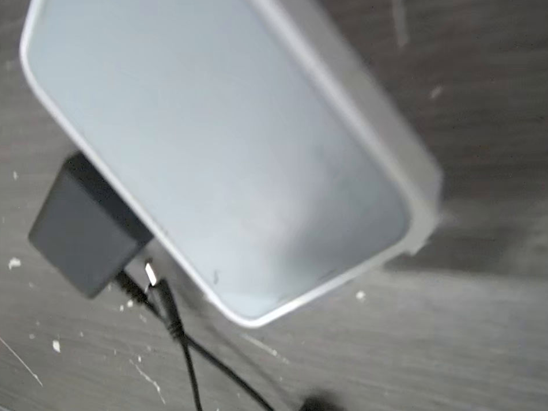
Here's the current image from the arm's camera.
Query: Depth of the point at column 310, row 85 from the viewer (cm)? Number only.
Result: 8.0
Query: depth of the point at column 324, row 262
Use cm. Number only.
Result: 9.7
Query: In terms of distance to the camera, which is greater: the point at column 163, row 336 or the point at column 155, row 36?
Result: point at column 163, row 336
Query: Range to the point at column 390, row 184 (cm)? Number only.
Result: 8.3
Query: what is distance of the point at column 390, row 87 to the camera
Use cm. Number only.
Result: 9.7
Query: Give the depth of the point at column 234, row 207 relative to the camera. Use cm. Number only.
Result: 10.2
